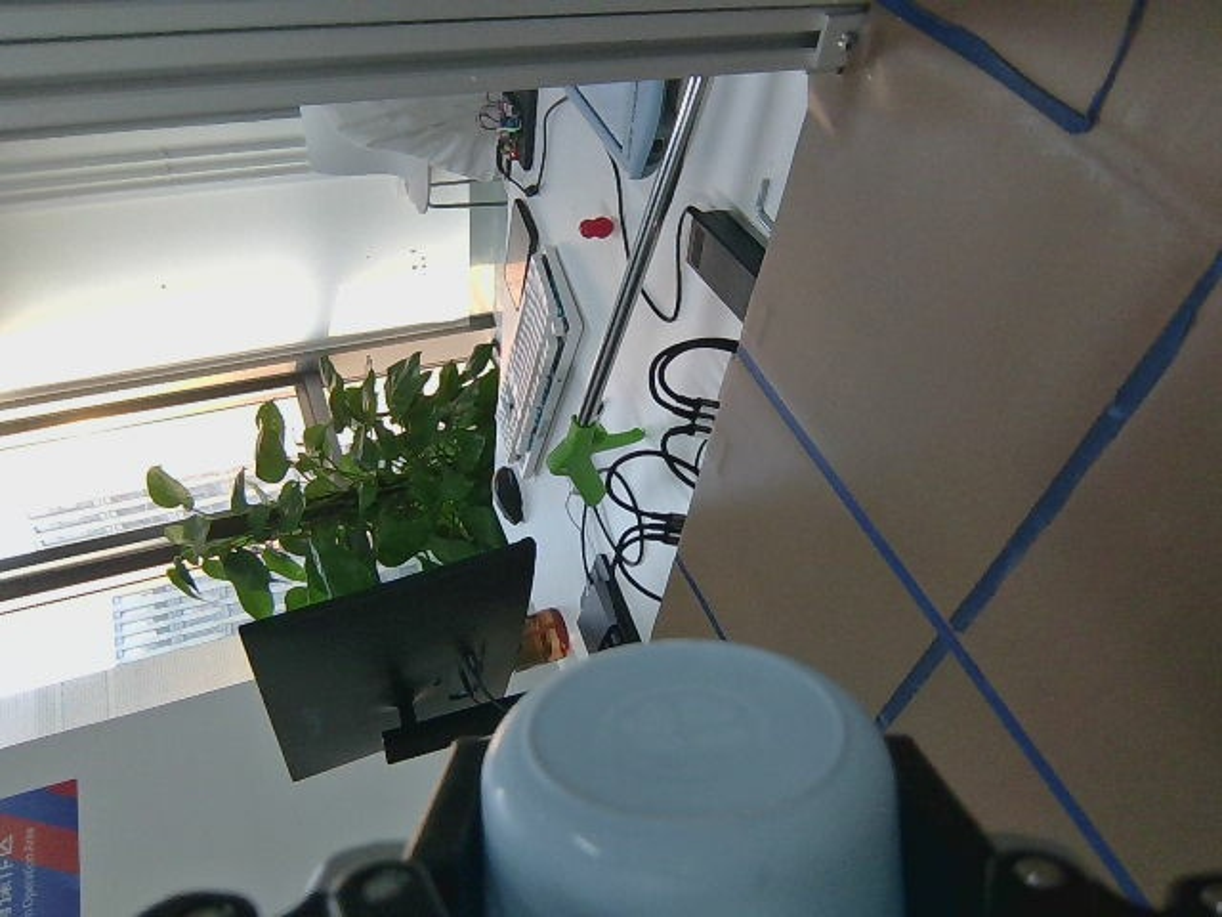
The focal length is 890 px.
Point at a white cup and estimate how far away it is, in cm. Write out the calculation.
Location: (676, 778)
Opposite edges: (482, 778), (892, 778)
Apparent span = 892 − 482 = 410 px
Real span ≈ 5.5 cm
Depth = focal length × real span / apparent span = 890 × 5.5 / 410 = 11.9 cm
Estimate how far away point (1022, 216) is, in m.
0.374
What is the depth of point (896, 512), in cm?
49.4
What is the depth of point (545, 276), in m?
1.108
